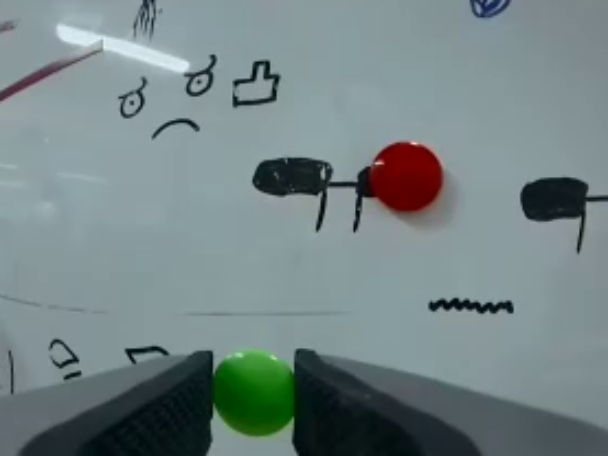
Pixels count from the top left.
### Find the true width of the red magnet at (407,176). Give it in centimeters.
3.0

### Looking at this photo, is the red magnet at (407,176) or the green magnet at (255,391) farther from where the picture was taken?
red magnet

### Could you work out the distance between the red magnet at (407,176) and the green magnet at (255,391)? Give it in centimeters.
9.9

